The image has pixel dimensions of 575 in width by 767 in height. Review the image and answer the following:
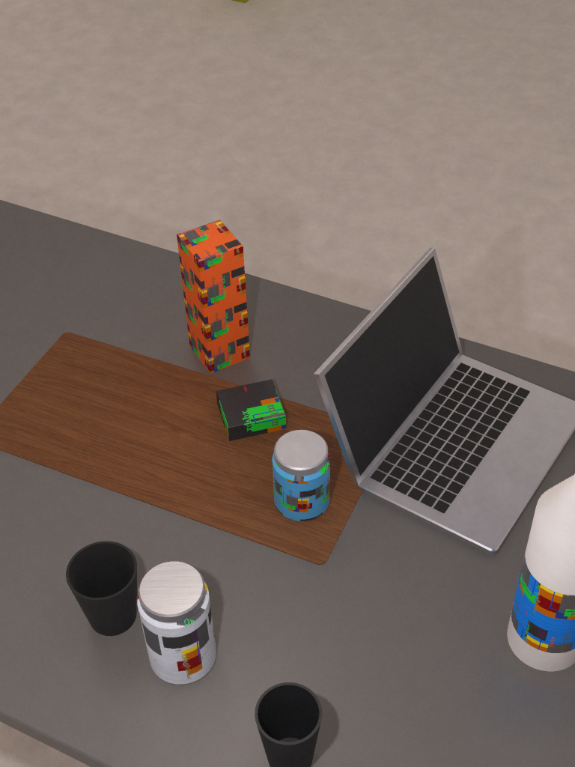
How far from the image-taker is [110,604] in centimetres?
118.9

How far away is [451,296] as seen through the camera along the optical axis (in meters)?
2.824

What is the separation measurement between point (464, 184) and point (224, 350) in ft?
6.064

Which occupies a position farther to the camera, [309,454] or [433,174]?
[433,174]

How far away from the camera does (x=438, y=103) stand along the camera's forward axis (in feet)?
11.592

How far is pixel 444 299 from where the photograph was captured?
1.505m

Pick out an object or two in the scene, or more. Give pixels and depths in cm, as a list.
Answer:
- jar (301, 475): 129.7 cm

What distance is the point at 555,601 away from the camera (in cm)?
111.1

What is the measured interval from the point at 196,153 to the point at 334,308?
1.828 meters

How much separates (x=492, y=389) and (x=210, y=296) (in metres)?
0.426

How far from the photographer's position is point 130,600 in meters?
1.216

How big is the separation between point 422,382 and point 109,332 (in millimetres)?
500

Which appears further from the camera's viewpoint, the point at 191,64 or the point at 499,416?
the point at 191,64

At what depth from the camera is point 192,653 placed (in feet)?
3.803

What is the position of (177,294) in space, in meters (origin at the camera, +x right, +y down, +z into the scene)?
(-0.179, -0.144, 1.698)

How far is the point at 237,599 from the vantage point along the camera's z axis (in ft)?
4.213

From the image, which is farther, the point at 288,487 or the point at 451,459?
the point at 451,459

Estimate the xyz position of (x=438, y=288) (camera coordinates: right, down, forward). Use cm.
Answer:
(21.4, -13.5, 148.9)
